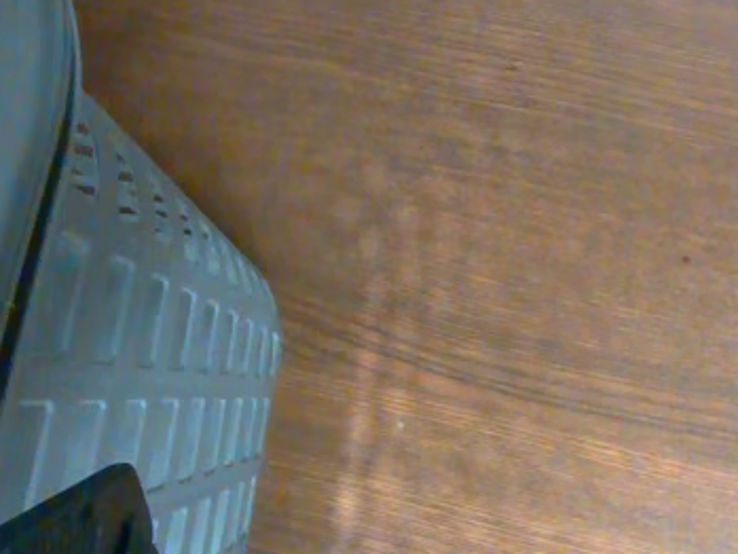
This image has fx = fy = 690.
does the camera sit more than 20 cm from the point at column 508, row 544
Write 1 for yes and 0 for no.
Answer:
1
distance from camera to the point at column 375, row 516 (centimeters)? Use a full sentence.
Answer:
From the viewpoint of this photo, the point at column 375, row 516 is 37.2 cm away.
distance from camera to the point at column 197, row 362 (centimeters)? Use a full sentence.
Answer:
In this image, the depth of the point at column 197, row 362 is roughly 25.8 cm.
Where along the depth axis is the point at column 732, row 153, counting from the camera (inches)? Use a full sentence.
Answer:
Relative to the camera, the point at column 732, row 153 sits at a depth of 14.4 in.
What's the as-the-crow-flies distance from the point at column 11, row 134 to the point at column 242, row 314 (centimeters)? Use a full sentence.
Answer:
Measured point to point, the point at column 11, row 134 and the point at column 242, row 314 are 18.7 cm apart.
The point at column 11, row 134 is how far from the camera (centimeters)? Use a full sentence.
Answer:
In camera coordinates, the point at column 11, row 134 has a depth of 13.2 cm.
